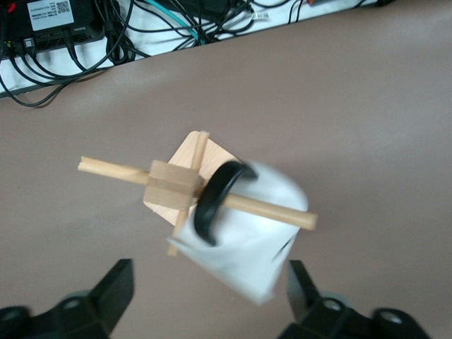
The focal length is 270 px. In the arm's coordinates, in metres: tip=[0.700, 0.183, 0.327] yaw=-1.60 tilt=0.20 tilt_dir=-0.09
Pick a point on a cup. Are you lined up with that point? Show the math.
Cup: pixel (248, 247)
Where the gripper would land: (214, 258)
Error right in the image ≈ 0.026 m
Error up in the image ≈ 0.010 m
Image right, in the arm's axes = (cos(yaw), sin(yaw)) = (cos(-1.60), sin(-1.60)) = (-0.029, -1.000)
Image up, in the arm's axes = (-sin(yaw), cos(yaw)) = (1.000, -0.029)
Move = error right * image right + error up * image up = 0.026 * (-0.029, -1.000) + 0.010 * (1.000, -0.029) = (0.009, -0.026) m
New position = tip + move = (0.700, 0.183) + (0.009, -0.026) = (0.709, 0.157) m
Distance to move = sqrt(0.009^2 + (-0.026)^2) = 0.028 m
Lined up (within 0.02 m)? 0.028 >= 0.02, so no
